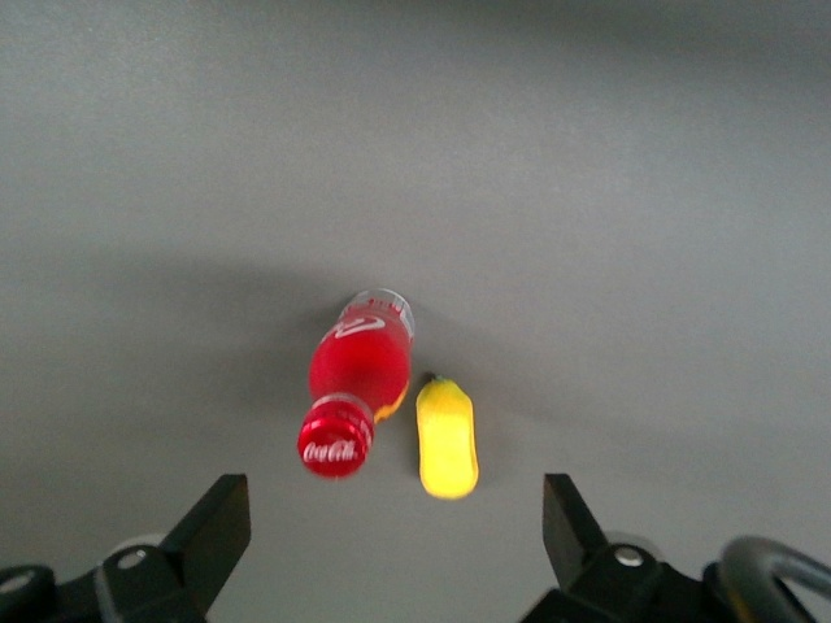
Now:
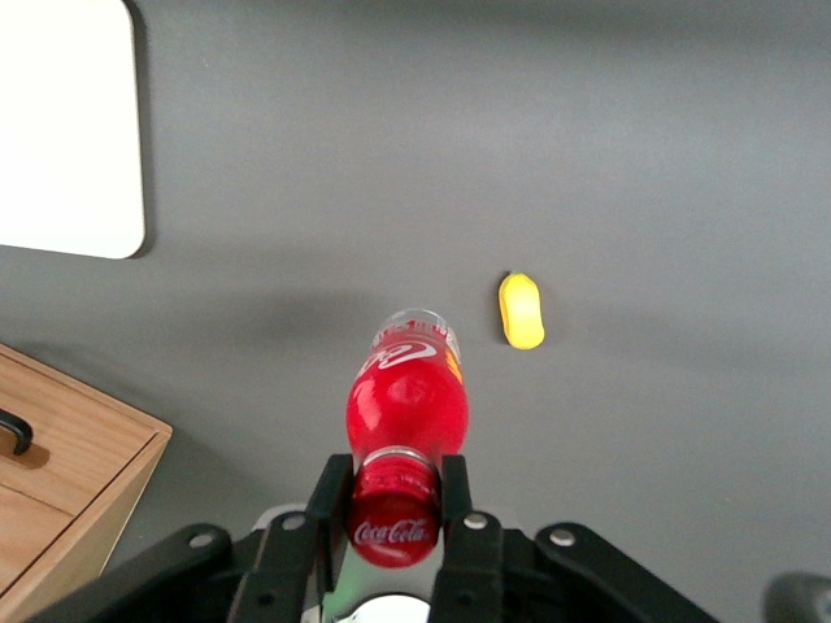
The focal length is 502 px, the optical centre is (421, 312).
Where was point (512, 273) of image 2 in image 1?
[436, 379]
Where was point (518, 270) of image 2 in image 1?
[447, 374]
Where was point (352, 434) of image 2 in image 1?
moved
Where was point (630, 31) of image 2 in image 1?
[635, 39]
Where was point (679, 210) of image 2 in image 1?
[692, 309]
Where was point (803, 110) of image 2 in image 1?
out of view
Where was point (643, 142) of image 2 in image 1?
[645, 203]
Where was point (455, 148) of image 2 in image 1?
[363, 184]
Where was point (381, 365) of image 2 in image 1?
moved
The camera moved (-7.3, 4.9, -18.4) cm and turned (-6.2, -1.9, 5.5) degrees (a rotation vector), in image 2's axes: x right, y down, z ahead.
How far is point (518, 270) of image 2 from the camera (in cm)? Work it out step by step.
Match in image 1: (447, 374)
Lens distortion: small
Corrected for the turn = (447, 374) rotated by (6.2, 1.9, -5.5) degrees = (467, 316)
Shift in x = 467 - 518 = -51 px
Pixels from centre = 467 - 421 = 46 px
Depth = (focal length * move right - pixels from centre * move ahead) / shift = (502 * (-7.3) - 46 * (-18.4)) / (-51) = (-3664.6 - (-846.4)) / (-51) = -2818.2 / (-51) = 55.3 cm
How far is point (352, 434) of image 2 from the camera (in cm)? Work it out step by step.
Match in image 1: it moved, so can't triangulate
Depth ~ 18.1 cm
